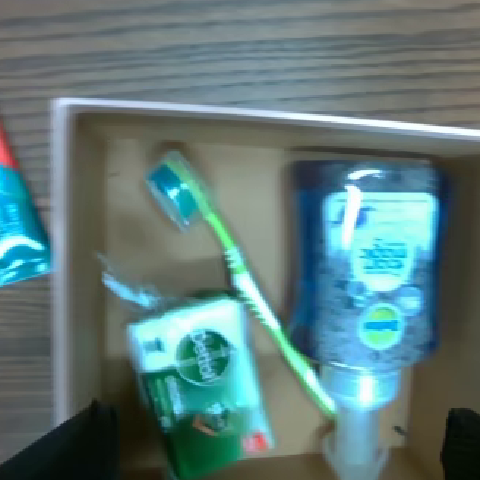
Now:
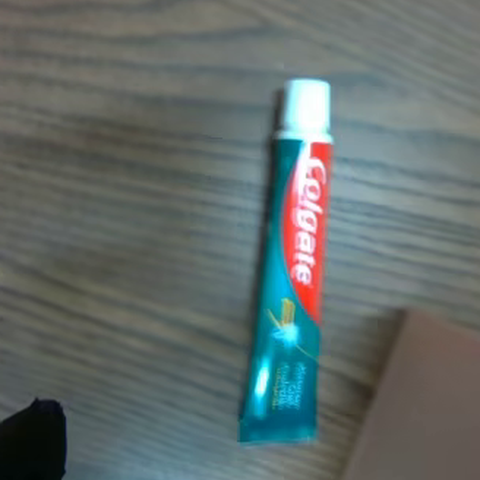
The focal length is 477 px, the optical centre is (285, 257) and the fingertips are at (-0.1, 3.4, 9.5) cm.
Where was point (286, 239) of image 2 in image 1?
out of view
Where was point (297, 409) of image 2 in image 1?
[29, 246]
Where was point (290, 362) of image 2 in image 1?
[0, 206]
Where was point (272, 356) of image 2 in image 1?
out of view
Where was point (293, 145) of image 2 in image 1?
out of view
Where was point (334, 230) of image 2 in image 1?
[5, 89]
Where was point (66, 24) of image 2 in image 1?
out of view
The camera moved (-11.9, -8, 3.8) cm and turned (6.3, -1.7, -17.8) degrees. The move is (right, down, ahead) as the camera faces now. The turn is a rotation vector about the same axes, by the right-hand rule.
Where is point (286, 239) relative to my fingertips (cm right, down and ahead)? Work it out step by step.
Match in image 1: out of view, so can't triangulate
Depth by eye: about 17.8 cm
Right of the camera = (x - centre x) * depth / focal length = (286 - 285) * 17.8 / 477 = 0.0 cm
Down from the camera = (y - centre y) * depth / focal length = (239 - 257) * 17.8 / 477 = -0.7 cm
Offset = (right, down, depth) - fingertips = (0.0, -0.7, 17.8) - (-0.1, 3.4, 9.5) = (0.1, -4.1, 8.3) cm
Would closing now pinch that exact spot? no
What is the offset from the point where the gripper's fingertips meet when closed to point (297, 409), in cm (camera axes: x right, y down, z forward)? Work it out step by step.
Match in image 1: (29, 246)
Lens distortion: small
With the camera's turn undone = (29, 246) rotated by (-6.3, 1.7, 17.8) degrees = (55, 223)
Disparity in x = 55 - 297 = -242 px
Pixels from centre = 55 - 285 = -230 px
Depth = (focal length * move right - pixels from centre * move ahead) / disparity = (477 * (-11.9) - (-230) * 3.8) / (-242) = (-5676.3 - (-874)) / (-242) = -4802.3 / (-242) = 19.8 cm
Right of the camera = (x - centre x) * depth / focal length = (297 - 285) * 19.8 / 477 = 0.5 cm
Down from the camera = (y - centre y) * depth / focal length = (409 - 257) * 19.8 / 477 = 6.3 cm
Offset = (right, down, depth) - fingertips = (0.5, 6.3, 19.8) - (-0.1, 3.4, 9.5) = (0.6, 2.9, 10.3) cm
Would closing now pinch that exact spot? no
